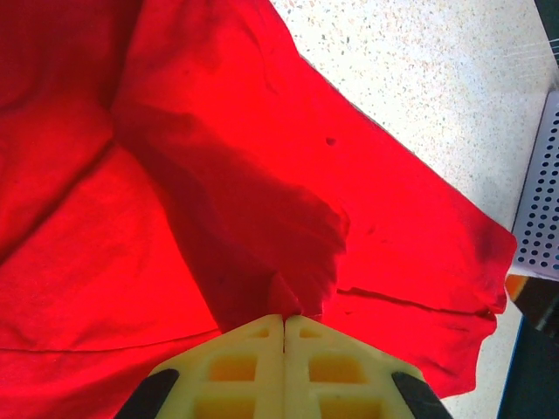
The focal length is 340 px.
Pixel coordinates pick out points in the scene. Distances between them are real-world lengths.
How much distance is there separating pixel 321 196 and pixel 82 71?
16.1cm

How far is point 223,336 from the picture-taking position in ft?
0.253

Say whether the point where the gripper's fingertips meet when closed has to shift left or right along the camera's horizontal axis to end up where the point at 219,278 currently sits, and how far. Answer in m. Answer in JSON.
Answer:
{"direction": "left", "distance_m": 0.025}

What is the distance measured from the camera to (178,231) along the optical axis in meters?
0.173

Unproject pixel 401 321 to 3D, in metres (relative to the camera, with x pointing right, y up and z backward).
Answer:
(0.130, -0.120, -0.362)

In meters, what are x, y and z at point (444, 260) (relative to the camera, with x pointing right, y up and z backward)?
(0.193, -0.060, -0.395)

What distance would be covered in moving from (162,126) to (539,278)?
0.423 meters

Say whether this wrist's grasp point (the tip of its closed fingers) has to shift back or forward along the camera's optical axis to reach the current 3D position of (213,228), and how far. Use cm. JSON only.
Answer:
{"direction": "forward", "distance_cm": 6.0}

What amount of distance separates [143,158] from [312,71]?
133mm

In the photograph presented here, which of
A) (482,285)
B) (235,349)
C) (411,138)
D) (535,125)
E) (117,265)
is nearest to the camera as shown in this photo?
(235,349)

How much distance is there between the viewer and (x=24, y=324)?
15.0cm

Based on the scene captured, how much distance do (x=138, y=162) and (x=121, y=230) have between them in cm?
3.5

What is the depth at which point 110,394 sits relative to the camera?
0.580 ft

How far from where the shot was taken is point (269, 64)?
0.207 metres

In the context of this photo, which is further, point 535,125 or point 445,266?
point 535,125

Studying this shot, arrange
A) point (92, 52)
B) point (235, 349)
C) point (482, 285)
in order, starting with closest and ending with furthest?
1. point (235, 349)
2. point (92, 52)
3. point (482, 285)

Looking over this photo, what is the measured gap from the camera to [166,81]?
162mm

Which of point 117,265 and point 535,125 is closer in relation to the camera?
point 117,265

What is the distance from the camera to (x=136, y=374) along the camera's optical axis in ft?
0.609

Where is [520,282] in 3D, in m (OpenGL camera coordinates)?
(0.278, -0.085, -0.389)

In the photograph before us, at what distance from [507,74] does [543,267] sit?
0.956 feet

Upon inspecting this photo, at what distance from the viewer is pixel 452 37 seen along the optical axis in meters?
0.356

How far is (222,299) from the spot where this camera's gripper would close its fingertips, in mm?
46

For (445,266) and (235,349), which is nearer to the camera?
(235,349)

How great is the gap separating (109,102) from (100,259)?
0.076m

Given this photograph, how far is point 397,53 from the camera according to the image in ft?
0.985

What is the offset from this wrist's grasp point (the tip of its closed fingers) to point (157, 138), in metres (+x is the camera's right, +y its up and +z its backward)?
(-0.060, 0.068, -0.071)
